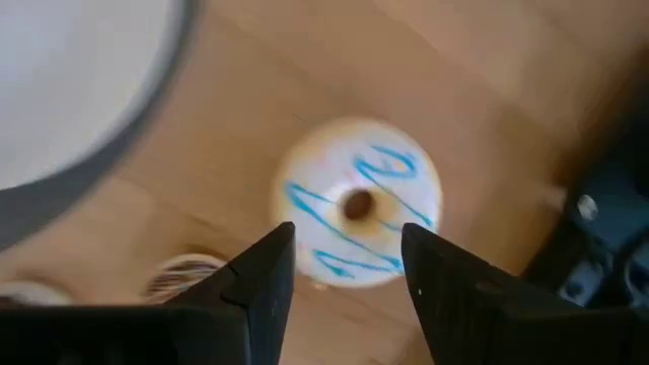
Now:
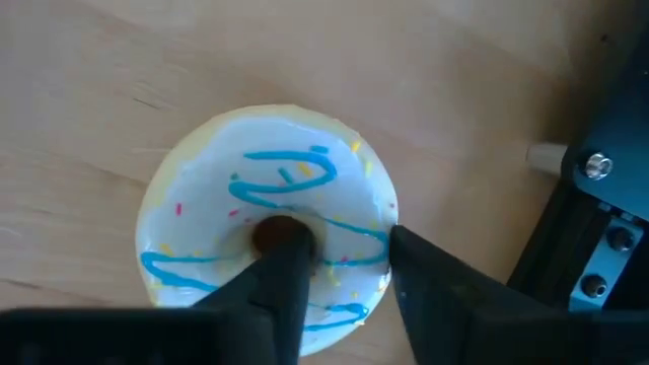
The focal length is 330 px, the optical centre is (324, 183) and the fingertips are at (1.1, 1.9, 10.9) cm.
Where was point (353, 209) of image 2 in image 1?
[418, 200]
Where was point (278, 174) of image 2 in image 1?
[383, 162]
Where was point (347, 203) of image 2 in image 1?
[416, 195]
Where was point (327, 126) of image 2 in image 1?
[416, 148]
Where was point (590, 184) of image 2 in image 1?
[582, 221]
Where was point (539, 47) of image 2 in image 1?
[555, 121]
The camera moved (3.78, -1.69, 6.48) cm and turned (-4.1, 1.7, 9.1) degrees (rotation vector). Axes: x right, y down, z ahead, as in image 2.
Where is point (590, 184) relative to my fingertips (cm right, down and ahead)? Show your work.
Match in image 1: (582, 221)
Lens distortion: small
Corrected for the turn = (582, 221) rotated by (4.1, -1.7, -9.1) degrees = (567, 157)
Parallax in y = 157 − 184 = -27 px
Pixels from centre = 157 − 183 = -26 px
Depth = (focal length × move down − pixels from centre × move ahead) / parallax = (330 × (-1.69) − (-26) × 6.48) / (-27) = (-557.7 − (-168.48)) / (-27) = -389.22 / (-27) = 14.4 cm
Right of the camera ≈ 11.8 cm
Down from the camera ≈ 0.0 cm
From the fingertips = (right, down, depth) − fingertips = (11.8, 0.0, 14.4) − (1.1, 1.9, 10.9) = (10.7, -1.9, 3.5) cm
Is that point where the fingertips would close? no
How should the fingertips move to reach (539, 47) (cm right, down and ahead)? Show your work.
Match in image 1: (555, 121)
Lens distortion: small
Corrected for the turn = (555, 121) rotated by (4.1, -1.7, -9.1) degrees = (531, 62)
Parallax in y = 62 − 47 = 15 px
Pixels from centre = 62 − 183 = -121 px
Depth = (focal length × move down − pixels from centre × move ahead) / parallax = (330 × (-1.69) − (-121) × 6.48) / 15 = (-557.7 − (-784.08)) / 15 = 226.38 / 15 = 15.1 cm
Right of the camera ≈ 10.0 cm
Down from the camera ≈ -6.3 cm
From the fingertips = (right, down, depth) − fingertips = (10.0, -6.3, 15.1) − (1.1, 1.9, 10.9) = (8.9, -8.2, 4.2) cm
Is that point where the fingertips would close? no
